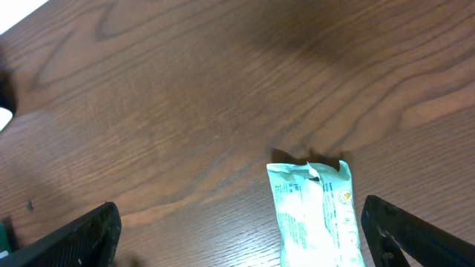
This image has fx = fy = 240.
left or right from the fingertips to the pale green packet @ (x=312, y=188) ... right
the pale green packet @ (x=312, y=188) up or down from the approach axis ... down
